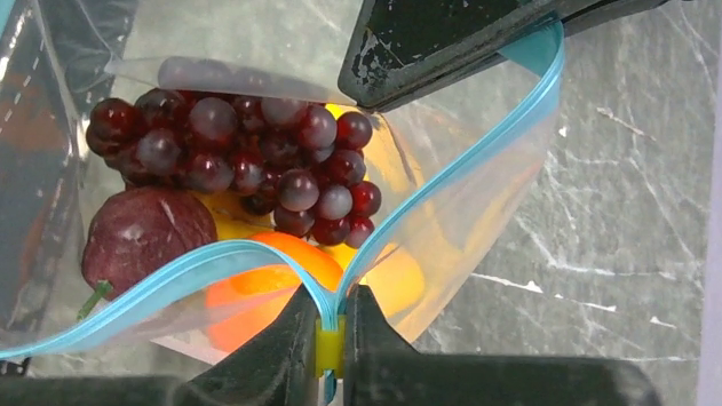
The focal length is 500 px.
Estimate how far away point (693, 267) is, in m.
0.625
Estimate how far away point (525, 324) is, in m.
0.503
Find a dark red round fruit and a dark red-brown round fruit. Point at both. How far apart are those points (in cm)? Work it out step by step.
Dark red round fruit: at (328, 230), depth ≈ 25.6 cm
Dark red-brown round fruit: at (153, 224), depth ≈ 21.4 cm
Offset across the image ≈ 7.3 cm
Depth offset = 25.6 - 21.4 = 4.2 cm
Straight-line distance = sqrt(offset across the image^2 + depth offset^2) = sqrt(7.3^2 + 4.2^2) = 8.4 cm
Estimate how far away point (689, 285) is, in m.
0.618
